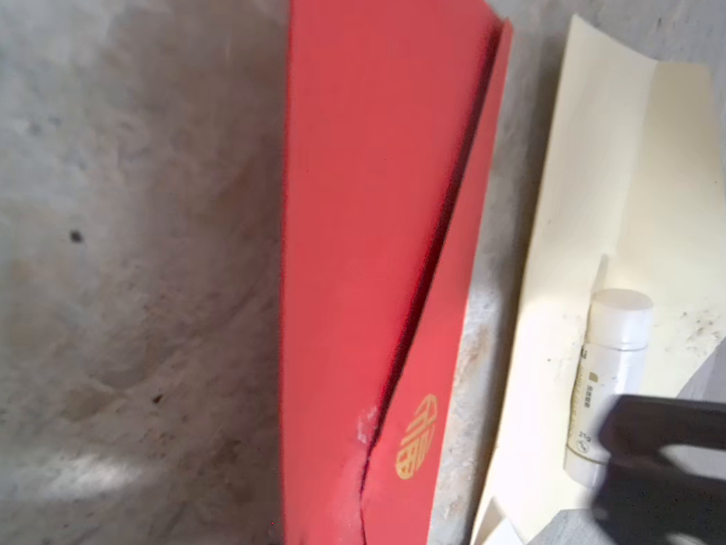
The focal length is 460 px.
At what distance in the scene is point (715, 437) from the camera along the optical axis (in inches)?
5.22

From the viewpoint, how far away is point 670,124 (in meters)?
0.237

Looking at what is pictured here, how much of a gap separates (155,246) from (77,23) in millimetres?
33

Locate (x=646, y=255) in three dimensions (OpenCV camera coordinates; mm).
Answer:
(129, -6, 249)

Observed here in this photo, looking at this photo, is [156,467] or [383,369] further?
[383,369]

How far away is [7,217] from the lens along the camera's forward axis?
0.193 feet

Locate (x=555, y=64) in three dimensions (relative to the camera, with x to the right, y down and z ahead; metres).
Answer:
(0.061, -0.064, 0.174)

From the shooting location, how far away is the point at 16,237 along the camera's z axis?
0.197 feet

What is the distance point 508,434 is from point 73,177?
186mm

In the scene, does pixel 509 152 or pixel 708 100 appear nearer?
pixel 509 152

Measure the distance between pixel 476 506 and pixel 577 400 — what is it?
0.271ft

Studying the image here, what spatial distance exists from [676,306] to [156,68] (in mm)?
256

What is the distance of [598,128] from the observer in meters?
0.202

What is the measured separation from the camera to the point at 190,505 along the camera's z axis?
0.296 ft

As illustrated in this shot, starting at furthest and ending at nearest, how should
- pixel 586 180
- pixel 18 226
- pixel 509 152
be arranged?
pixel 586 180 → pixel 509 152 → pixel 18 226

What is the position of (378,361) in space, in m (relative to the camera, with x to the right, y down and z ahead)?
(0.003, 0.021, 0.118)

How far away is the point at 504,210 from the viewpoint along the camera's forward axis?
6.64 inches

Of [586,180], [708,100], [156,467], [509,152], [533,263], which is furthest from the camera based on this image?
[708,100]

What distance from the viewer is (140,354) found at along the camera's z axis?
0.252 ft

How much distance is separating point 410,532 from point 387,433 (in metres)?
0.048

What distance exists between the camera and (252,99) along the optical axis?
0.084m

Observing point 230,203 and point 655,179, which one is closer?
point 230,203

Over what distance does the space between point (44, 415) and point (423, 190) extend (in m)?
0.095
